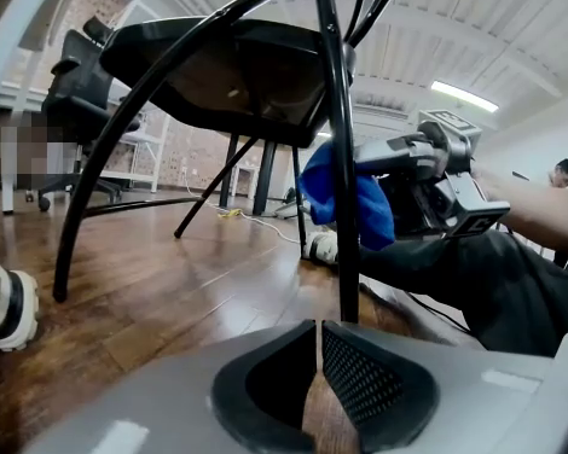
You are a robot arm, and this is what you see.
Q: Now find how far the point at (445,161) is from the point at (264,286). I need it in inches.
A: about 15.0 in
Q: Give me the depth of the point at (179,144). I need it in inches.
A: about 107.5 in
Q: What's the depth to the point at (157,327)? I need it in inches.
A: about 8.4 in
